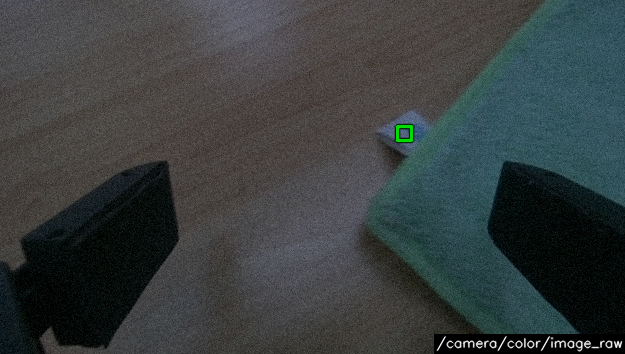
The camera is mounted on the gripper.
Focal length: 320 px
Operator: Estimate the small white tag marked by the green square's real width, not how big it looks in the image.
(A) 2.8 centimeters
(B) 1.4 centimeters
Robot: (B)
